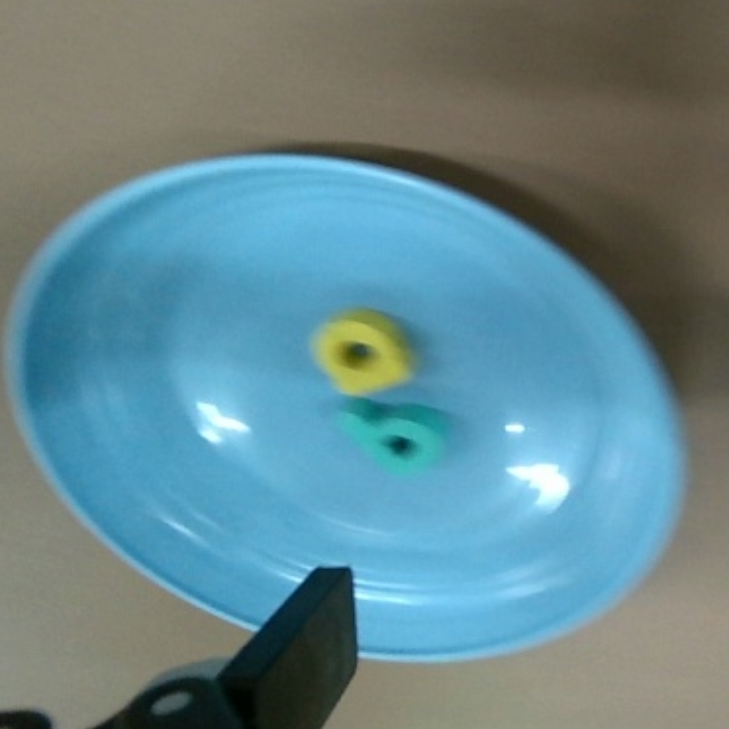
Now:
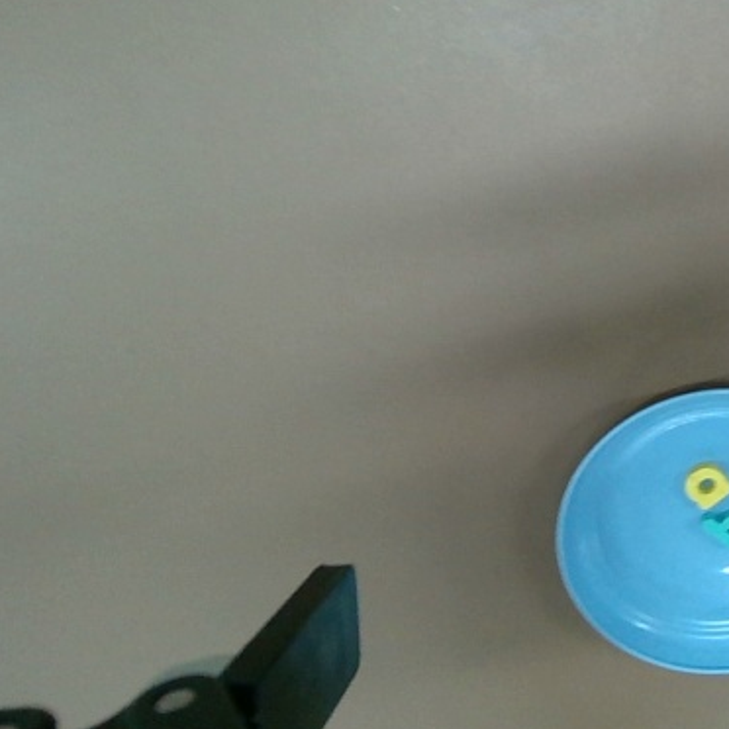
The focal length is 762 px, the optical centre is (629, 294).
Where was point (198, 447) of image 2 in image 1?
out of view
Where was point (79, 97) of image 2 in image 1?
out of view
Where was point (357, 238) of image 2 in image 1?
out of view
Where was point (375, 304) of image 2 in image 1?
out of view
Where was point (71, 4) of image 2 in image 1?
out of view
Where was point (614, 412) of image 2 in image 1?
[195, 149]
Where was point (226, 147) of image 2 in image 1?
out of view
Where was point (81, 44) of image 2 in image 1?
out of view
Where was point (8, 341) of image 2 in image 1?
out of view
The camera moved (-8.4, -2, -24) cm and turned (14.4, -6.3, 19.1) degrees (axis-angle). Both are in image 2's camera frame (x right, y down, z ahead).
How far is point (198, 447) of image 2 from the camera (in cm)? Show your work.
Match in image 1: out of view, so can't triangulate
Estimated depth ~ 45.6 cm
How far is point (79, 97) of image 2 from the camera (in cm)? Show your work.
Match in image 1: out of view, so can't triangulate
Estimated depth ~ 39.7 cm
